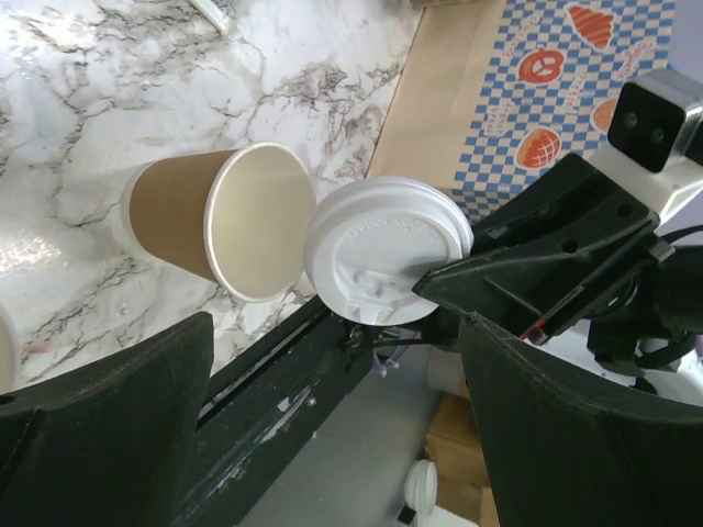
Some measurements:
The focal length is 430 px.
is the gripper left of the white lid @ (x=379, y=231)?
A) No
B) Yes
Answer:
B
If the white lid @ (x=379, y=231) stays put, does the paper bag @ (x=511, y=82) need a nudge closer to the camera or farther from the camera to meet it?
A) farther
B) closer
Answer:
B
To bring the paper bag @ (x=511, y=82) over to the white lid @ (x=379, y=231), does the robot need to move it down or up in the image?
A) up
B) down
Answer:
B
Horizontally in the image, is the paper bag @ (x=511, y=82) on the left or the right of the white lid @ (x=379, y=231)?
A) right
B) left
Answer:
A
